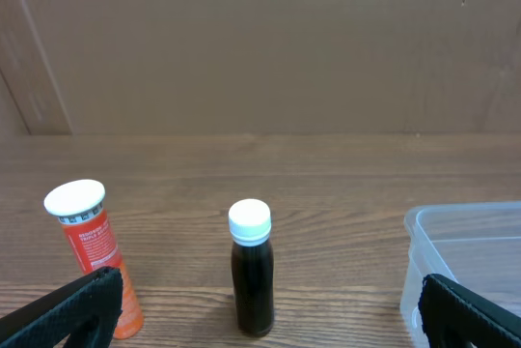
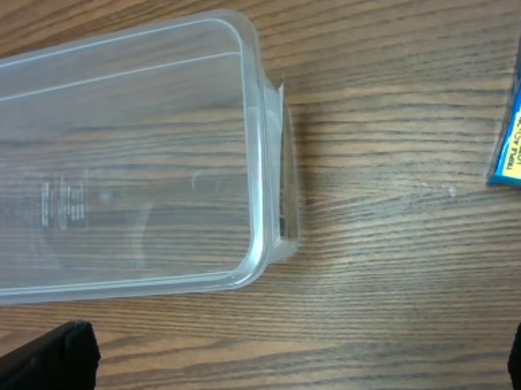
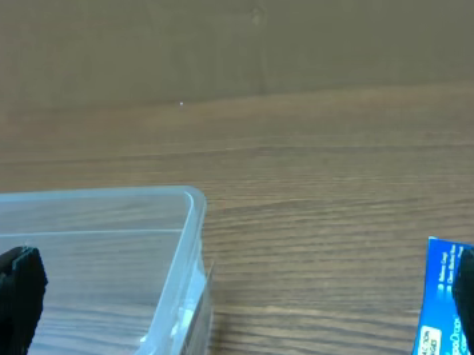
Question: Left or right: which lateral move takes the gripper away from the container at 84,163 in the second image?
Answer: right

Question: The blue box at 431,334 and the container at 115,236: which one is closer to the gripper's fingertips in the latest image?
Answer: blue box

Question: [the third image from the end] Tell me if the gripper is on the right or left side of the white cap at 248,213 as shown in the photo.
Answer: right

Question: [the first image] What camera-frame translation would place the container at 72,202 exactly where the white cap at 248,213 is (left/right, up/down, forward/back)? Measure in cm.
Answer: right by 10.8, down by 0.9, forward by 2.3

